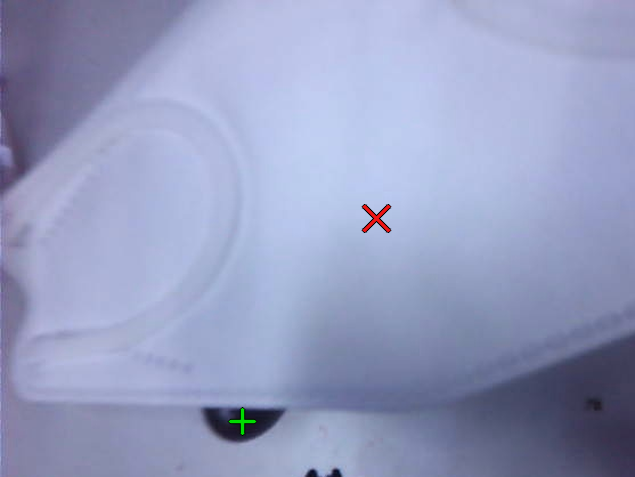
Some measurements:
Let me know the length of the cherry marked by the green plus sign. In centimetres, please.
1.4 cm
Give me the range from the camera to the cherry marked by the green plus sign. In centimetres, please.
11.0 cm
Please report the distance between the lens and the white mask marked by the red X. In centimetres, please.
11.7 cm
